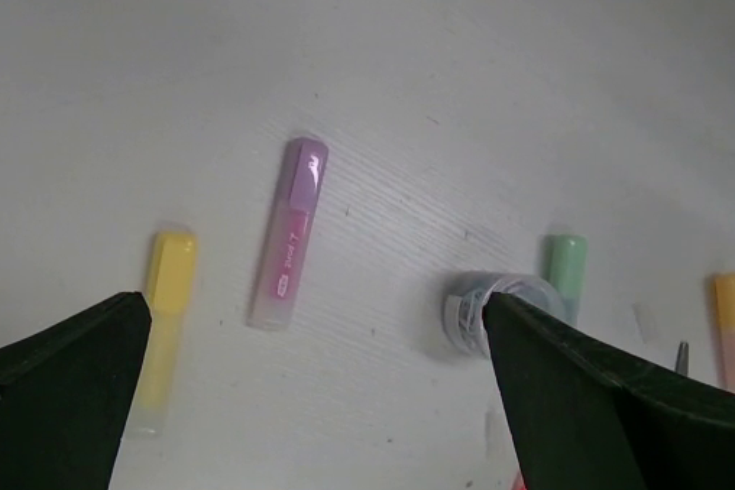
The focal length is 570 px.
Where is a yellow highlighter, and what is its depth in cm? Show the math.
Location: (171, 271)
Edges: (142, 435), (179, 232)
Apparent size = √((179 − 142)² + (435 − 232)²) = 206 px
True size ≈ 11.9 cm
Depth = focal length × true size / apparent size = 570 × 11.9 / 206 = 32.9 cm
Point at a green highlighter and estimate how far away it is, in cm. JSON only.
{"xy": [570, 249], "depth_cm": 39.9}
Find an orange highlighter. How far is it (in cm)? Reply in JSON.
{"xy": [731, 288], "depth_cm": 44.6}
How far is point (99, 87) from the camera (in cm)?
31.7
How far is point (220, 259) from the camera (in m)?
0.339
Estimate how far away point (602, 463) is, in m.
0.086
